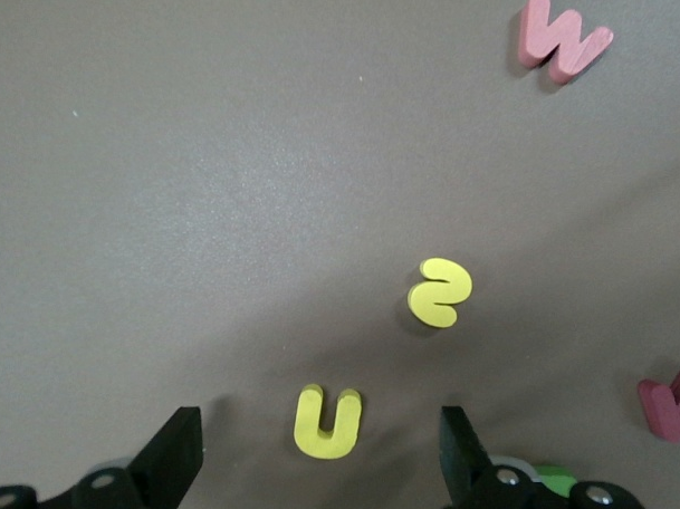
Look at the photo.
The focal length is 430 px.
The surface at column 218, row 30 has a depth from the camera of 16.9 cm.
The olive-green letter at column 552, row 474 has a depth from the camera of 15.7 cm.
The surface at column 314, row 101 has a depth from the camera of 16.8 cm.
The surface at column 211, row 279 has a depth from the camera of 16.5 cm.
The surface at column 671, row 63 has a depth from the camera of 17.0 cm.
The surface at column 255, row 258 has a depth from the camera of 16.5 cm.
